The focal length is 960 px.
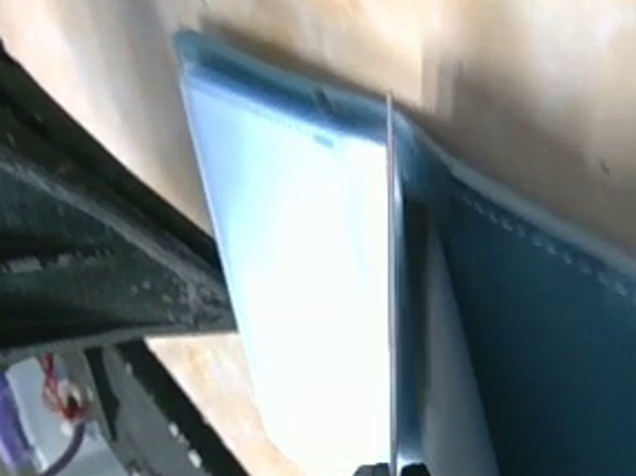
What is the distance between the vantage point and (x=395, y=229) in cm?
15.0

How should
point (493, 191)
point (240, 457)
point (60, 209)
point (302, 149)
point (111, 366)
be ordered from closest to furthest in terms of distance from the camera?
1. point (493, 191)
2. point (302, 149)
3. point (60, 209)
4. point (240, 457)
5. point (111, 366)

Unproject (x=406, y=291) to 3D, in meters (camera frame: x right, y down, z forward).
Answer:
(0.014, 0.008, 0.150)

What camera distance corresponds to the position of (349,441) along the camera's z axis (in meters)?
0.21

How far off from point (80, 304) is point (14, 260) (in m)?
0.02

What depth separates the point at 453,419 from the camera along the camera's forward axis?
0.503ft

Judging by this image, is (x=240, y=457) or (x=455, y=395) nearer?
(x=455, y=395)

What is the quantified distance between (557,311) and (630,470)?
2.5cm

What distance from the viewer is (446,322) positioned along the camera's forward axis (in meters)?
0.15

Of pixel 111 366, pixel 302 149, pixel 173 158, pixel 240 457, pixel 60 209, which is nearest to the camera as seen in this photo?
pixel 302 149

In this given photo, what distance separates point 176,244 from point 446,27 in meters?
0.11

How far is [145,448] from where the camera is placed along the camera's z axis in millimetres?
465

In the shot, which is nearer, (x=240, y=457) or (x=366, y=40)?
(x=366, y=40)

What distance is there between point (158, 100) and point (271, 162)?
3.51 inches

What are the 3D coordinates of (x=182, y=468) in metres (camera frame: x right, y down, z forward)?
(-0.058, 0.101, 0.417)

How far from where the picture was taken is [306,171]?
0.17 meters

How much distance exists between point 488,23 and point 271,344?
4.33 inches

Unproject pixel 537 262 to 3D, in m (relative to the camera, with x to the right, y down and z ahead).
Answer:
(0.031, 0.003, 0.134)

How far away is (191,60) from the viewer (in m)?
0.20

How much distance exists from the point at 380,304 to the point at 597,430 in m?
0.05

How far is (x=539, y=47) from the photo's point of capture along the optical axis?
0.12 m

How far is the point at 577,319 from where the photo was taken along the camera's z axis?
0.13 m

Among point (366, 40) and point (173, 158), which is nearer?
point (366, 40)
